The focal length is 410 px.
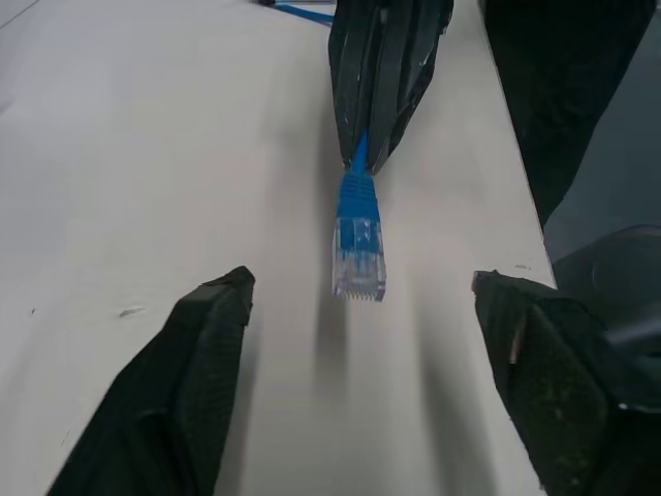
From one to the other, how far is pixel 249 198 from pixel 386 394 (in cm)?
10.9

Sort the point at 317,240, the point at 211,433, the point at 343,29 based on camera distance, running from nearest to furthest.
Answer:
the point at 211,433, the point at 343,29, the point at 317,240

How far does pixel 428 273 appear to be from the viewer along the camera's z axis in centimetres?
16.3

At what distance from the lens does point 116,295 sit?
16.6 centimetres

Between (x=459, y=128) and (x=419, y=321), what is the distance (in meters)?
0.114

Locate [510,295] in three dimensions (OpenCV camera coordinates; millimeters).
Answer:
(37, 9, 84)

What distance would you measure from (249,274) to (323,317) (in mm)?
42

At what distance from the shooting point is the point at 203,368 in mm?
69

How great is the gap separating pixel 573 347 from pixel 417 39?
0.339 feet

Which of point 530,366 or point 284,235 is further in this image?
point 284,235

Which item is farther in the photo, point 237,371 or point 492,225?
point 492,225

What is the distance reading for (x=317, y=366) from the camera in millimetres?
143

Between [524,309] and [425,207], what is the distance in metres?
0.111

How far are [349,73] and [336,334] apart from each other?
0.089 metres

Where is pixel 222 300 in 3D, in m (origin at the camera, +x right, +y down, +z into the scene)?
(-0.022, 0.010, 0.083)

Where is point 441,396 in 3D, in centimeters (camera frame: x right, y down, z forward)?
(3.6, 4.8, 13.3)

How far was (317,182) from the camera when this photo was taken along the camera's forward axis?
19.7cm

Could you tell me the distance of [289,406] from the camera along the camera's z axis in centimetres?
13.5

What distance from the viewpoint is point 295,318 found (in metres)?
0.154

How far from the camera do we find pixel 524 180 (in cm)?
19.0

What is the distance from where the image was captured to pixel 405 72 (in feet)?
0.407

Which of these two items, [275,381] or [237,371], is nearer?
[237,371]

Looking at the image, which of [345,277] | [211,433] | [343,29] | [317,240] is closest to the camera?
[211,433]
